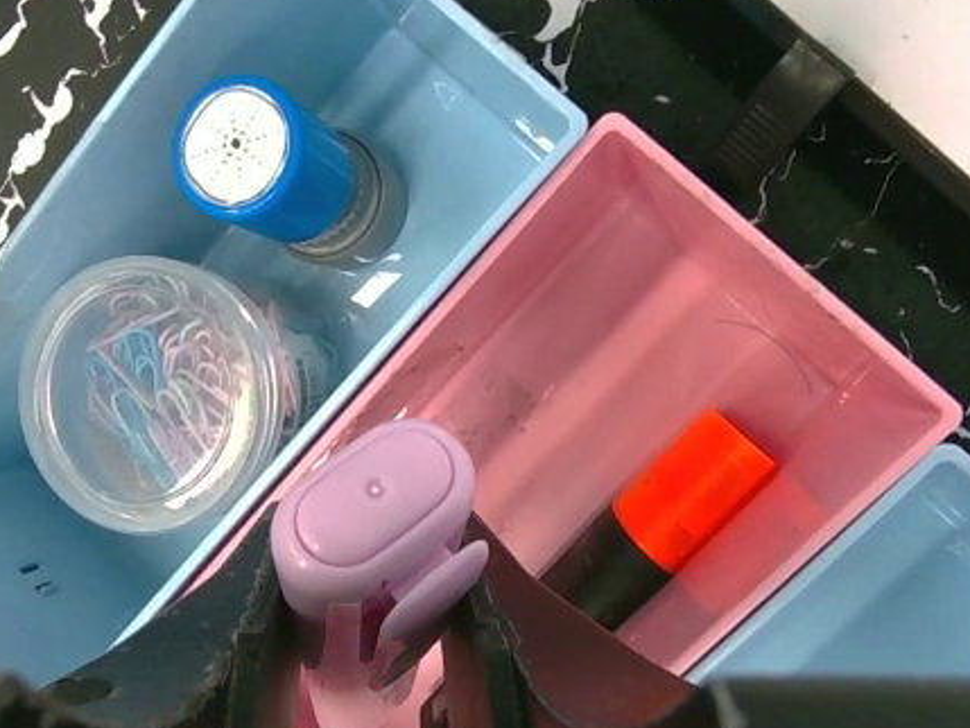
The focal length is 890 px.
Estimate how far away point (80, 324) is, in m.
0.20
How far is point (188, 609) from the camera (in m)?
0.10
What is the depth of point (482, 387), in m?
0.22
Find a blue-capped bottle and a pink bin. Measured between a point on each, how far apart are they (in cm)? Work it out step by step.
Blue-capped bottle: at (263, 163), depth ≈ 16.5 cm
Pink bin: at (629, 308), depth ≈ 21.1 cm
Gap across the image ≈ 8.4 cm
Depth gap = 21.1 - 16.5 = 4.6 cm
Total distance = sqrt(gap across the image^2 + depth gap^2) = sqrt(8.4^2 + 4.6^2) = 9.6 cm
